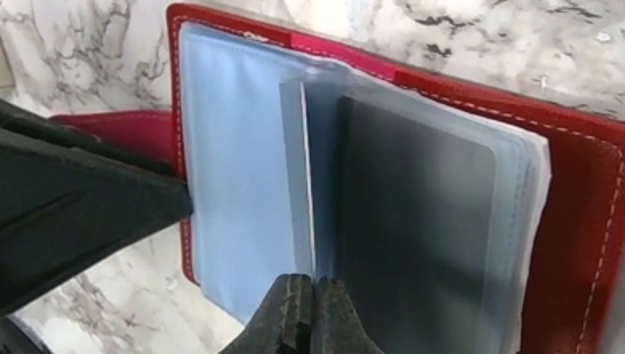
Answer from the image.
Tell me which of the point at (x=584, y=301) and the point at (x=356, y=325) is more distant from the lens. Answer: The point at (x=584, y=301).
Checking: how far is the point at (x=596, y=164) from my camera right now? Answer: 13.4 centimetres.
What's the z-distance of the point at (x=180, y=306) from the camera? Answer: 29.0 centimetres.
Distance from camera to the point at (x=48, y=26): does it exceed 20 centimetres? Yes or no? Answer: Yes.
